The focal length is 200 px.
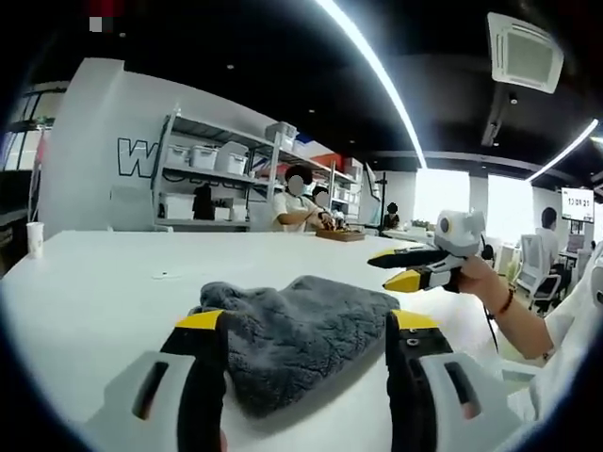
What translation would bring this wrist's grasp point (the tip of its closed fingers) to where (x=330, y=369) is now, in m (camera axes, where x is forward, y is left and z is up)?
(0.009, -0.023, -0.069)

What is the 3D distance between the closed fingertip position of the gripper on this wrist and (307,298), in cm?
14.2

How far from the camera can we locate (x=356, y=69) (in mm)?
1921

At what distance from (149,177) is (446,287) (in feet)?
9.115

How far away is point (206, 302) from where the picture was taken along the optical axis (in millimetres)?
187

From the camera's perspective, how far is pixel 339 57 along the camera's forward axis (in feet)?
5.734

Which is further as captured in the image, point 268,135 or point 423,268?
point 268,135

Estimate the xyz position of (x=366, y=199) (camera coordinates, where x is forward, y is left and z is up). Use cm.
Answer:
(562.4, -178.2, 77.9)

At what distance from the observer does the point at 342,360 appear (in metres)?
0.145

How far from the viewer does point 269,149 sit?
2.782 m

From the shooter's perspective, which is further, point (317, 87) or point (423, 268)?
point (317, 87)

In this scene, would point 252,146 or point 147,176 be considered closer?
point 147,176

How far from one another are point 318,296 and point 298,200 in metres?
1.558

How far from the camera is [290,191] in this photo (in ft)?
5.921

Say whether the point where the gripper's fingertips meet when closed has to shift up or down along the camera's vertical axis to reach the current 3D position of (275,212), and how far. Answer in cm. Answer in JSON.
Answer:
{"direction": "up", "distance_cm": 16.5}

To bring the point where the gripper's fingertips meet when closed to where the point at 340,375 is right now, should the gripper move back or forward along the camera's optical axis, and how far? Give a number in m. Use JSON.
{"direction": "forward", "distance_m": 0.040}

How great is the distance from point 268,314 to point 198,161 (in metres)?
2.112

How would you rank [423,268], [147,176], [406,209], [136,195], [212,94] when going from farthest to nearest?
[406,209] > [212,94] > [147,176] > [136,195] > [423,268]

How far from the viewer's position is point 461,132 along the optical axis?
2786 millimetres

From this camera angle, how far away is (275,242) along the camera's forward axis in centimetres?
97.9

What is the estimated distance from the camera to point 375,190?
2075mm

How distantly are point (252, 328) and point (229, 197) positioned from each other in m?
2.944

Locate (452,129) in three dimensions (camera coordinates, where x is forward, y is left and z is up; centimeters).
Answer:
(281.8, -294.9, 192.5)

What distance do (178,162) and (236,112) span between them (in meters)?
1.462

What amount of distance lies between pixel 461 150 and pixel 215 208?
210.11 inches

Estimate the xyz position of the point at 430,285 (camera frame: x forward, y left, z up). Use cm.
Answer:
(22.6, -17.2, -8.2)

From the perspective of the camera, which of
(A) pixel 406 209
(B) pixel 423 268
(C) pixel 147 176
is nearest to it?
(B) pixel 423 268
